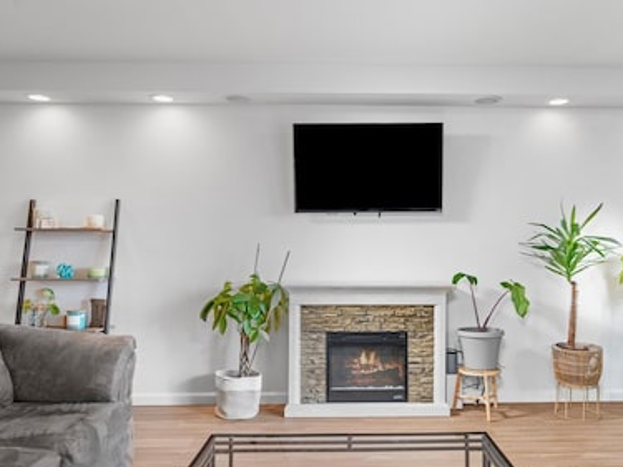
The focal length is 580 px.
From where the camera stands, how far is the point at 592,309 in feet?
14.8

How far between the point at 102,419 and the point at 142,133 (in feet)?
9.00

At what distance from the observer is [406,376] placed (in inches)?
173

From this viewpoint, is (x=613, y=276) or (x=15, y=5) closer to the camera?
(x=15, y=5)

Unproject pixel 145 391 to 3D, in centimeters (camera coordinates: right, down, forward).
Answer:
(-132, 127, 468)

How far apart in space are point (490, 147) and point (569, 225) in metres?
0.89

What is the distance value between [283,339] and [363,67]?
7.19 feet

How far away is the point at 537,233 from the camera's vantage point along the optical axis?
4.54 metres

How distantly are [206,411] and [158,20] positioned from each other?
2767 mm

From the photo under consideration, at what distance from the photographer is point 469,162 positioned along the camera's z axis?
4606 millimetres

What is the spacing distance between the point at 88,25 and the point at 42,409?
229 centimetres

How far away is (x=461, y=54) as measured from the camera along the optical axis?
3.98 metres

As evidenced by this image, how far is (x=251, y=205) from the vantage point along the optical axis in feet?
15.4

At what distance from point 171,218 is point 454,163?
2312mm

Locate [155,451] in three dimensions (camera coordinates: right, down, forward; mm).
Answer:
(-942, 1326, 3533)

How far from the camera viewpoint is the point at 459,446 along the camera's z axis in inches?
95.3

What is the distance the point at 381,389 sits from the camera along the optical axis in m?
4.39

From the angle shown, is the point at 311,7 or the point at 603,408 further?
the point at 603,408

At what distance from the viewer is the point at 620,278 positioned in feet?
14.2

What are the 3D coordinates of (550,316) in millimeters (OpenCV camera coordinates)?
(1945, 675, 4509)
